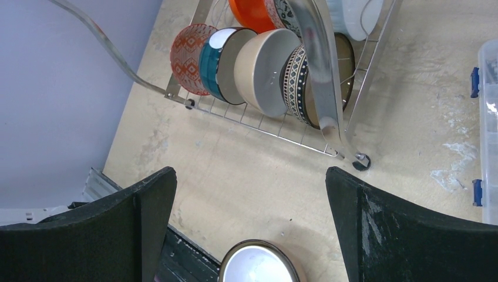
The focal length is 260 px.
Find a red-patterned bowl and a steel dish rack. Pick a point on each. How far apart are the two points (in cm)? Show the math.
Red-patterned bowl: at (192, 36), depth ≈ 40.0 cm
Steel dish rack: at (329, 142), depth ≈ 24.9 cm
Difference in the image plane ≈ 23.8 cm
Depth difference = 40.0 − 24.9 = 15.1 cm
Total distance = √(difference in the image plane² + depth difference²) = √(23.8² + 15.1²) = 28.2 cm
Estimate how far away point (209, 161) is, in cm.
50.4
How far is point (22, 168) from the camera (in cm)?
62.0
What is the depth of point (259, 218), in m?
0.419
